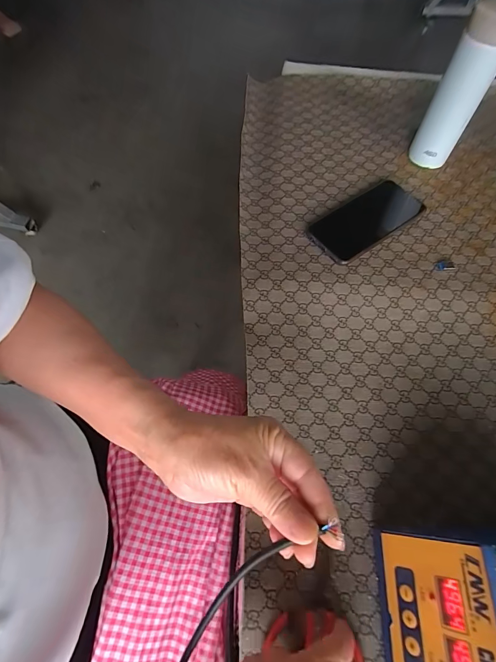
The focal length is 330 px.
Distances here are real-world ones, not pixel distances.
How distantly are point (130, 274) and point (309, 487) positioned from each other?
38.08 inches

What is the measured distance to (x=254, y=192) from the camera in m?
0.454

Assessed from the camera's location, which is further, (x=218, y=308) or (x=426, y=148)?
(x=218, y=308)

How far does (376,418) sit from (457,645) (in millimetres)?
173

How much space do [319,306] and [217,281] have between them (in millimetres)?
765

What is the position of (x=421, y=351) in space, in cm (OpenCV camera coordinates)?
(19.6, 2.3, 36.6)

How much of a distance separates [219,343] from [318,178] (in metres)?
0.703

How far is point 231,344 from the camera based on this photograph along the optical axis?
42.88 inches

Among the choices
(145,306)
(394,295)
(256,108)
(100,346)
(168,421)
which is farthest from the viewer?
(145,306)

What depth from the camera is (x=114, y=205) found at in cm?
128.8

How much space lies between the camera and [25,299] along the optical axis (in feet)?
0.787

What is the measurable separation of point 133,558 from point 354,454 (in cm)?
22.8

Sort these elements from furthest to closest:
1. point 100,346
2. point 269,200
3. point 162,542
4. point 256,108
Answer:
point 256,108, point 269,200, point 162,542, point 100,346

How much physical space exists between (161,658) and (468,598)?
270 millimetres

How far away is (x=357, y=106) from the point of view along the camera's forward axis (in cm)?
53.1

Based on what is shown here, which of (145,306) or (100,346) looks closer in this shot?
(100,346)

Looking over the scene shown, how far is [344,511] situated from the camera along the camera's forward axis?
303mm

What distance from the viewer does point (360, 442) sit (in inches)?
12.89

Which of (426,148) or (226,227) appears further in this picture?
(226,227)

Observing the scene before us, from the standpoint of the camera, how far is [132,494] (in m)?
0.326

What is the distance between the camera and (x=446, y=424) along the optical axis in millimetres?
331

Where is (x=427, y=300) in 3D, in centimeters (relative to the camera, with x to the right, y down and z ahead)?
(21.3, -3.6, 38.3)

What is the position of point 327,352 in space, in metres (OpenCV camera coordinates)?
(0.089, 0.025, 0.367)
